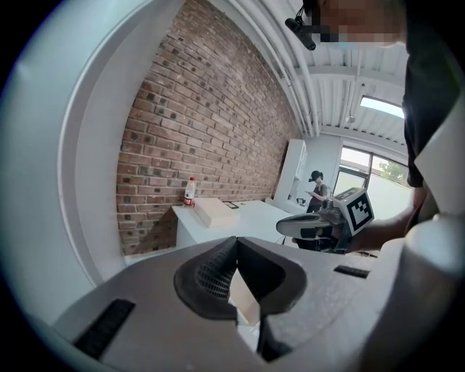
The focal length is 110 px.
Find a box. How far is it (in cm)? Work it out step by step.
Pixel: (211, 209)
Endpoints: (197, 213), (237, 211)
Span in the image = sqrt((237 - 197)^2 + (213 - 211)^2) = 40 px
Physical span: about 28.8 cm
Distance from the camera = focal length * physical span / span in the image = 110 * 28.8 / 40 = 79.2 cm
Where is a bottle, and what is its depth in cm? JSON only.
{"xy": [189, 194], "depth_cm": 72.8}
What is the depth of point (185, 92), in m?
0.544
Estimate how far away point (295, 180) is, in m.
2.308
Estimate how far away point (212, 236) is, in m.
0.546
